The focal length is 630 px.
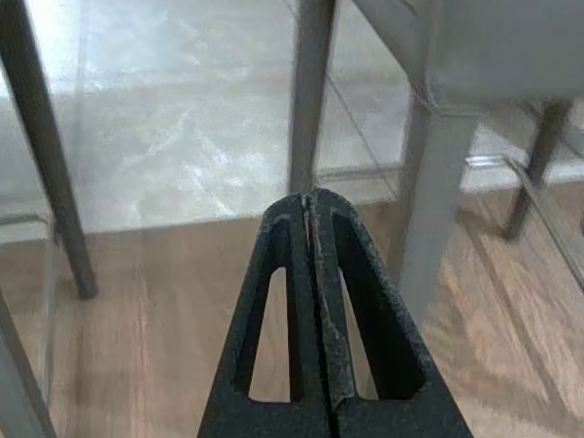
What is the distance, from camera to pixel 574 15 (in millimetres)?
395

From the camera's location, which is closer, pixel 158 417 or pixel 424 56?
pixel 424 56

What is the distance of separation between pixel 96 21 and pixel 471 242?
4.054 ft

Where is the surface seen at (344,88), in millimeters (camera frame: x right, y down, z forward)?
(123, -303, 1493)

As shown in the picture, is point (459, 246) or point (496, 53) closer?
point (496, 53)

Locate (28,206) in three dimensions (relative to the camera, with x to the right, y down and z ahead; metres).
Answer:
(-0.481, -0.022, 1.129)

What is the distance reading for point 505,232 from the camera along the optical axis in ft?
3.658

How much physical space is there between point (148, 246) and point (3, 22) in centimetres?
49.2

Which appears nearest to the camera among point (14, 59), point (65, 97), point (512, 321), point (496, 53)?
point (496, 53)

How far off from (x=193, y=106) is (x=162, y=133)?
0.125m

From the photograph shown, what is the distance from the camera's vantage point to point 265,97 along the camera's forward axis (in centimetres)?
145.0

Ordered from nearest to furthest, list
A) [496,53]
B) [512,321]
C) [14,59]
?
[496,53] < [14,59] < [512,321]

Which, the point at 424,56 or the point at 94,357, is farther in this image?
the point at 94,357

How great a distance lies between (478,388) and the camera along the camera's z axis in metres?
0.873

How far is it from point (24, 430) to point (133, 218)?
2.111 ft

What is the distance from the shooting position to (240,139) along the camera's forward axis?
4.309 ft

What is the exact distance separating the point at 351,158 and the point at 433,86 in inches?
34.07

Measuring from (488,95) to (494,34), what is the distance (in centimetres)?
4.4

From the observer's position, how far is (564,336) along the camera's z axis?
3.104 feet

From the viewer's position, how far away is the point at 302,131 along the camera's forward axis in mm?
878

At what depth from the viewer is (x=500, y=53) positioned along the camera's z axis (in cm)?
40.4

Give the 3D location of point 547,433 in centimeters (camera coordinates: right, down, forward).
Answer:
(33.2, 28.0, 82.4)

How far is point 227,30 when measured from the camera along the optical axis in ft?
5.621
